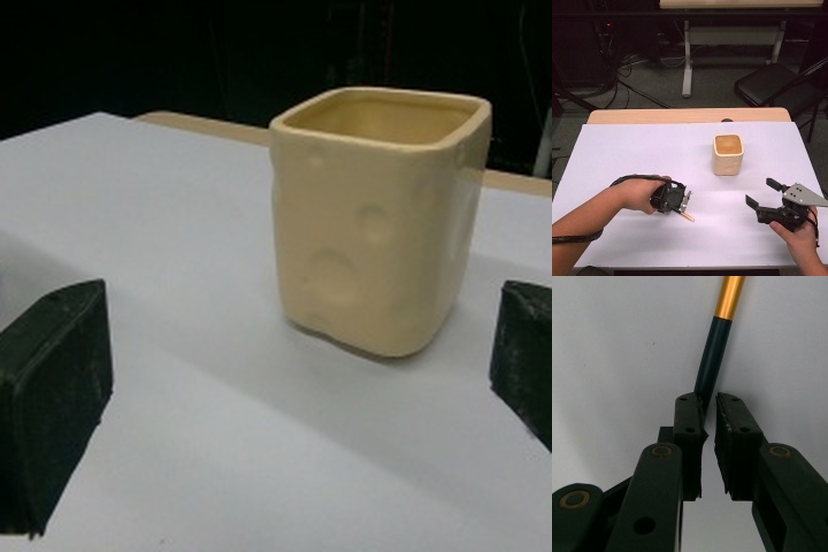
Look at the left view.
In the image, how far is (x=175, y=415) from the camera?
22.7 centimetres

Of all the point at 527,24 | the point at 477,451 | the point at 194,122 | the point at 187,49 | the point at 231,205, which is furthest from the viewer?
the point at 527,24

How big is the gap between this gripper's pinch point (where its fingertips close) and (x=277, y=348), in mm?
153

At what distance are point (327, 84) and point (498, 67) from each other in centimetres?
60.8

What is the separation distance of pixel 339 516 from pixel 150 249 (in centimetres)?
23.2

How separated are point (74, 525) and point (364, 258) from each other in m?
0.156

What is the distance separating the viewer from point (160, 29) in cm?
146.4

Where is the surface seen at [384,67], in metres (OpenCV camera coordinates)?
(0.438, -0.838, 2.022)

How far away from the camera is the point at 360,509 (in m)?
0.187

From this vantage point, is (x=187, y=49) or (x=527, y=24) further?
(x=527, y=24)

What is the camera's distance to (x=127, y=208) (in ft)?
1.361

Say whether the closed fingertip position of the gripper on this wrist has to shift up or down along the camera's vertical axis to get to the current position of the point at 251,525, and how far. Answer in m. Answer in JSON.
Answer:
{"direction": "down", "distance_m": 0.084}

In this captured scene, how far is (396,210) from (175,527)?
147mm

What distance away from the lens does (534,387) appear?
3.34 inches

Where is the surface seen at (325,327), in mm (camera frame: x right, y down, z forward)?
(25, 26, 255)

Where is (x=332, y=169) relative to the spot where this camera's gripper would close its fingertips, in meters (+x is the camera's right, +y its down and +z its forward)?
(0.018, -0.052, 0.092)

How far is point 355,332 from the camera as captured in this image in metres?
0.244

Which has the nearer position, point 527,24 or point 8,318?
point 8,318

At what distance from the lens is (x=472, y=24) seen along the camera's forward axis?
1.723 meters

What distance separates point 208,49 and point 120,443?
5.047ft

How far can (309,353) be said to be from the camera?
10.21 inches

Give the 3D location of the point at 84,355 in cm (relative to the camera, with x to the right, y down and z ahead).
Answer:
(-3.3, 1.4, 8.4)

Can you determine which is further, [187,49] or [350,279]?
[187,49]

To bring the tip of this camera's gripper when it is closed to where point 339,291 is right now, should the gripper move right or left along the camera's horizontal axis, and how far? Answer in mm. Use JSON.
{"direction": "right", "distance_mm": 25}

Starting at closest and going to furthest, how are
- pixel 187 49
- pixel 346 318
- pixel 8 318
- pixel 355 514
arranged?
1. pixel 355 514
2. pixel 346 318
3. pixel 8 318
4. pixel 187 49

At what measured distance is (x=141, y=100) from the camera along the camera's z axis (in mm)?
1674

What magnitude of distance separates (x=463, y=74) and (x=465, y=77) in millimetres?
12
